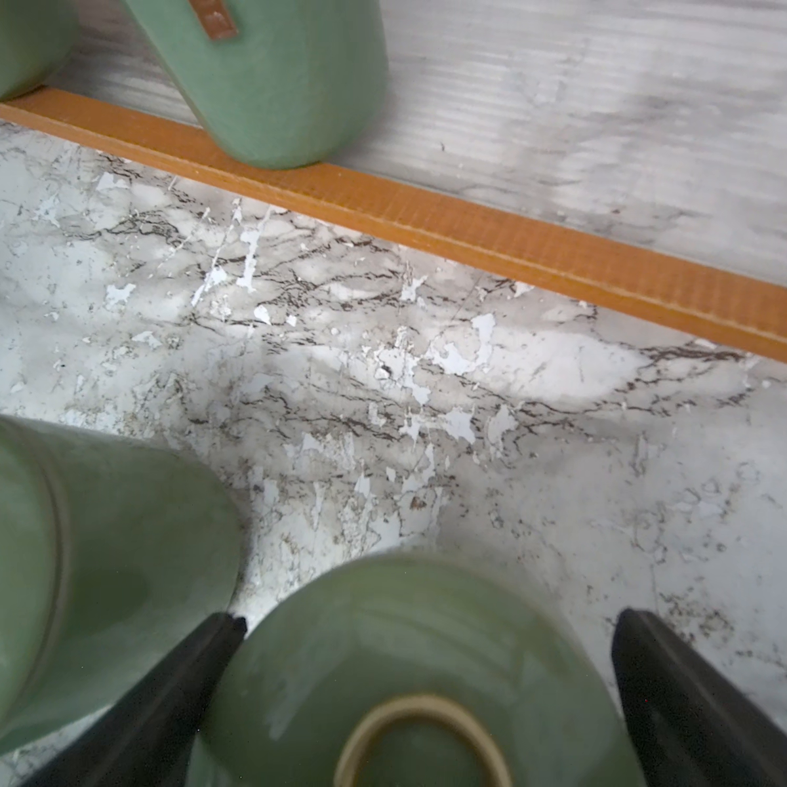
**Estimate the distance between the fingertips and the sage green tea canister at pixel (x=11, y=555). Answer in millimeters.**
87

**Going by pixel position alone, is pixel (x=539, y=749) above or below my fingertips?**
below

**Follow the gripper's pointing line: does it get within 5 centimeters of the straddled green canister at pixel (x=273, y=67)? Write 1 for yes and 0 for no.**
0

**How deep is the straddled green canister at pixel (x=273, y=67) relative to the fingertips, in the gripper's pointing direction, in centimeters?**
9.3

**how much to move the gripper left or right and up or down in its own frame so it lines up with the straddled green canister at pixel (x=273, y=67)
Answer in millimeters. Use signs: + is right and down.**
(-48, -109)

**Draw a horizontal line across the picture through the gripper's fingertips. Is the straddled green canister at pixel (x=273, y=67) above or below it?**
above

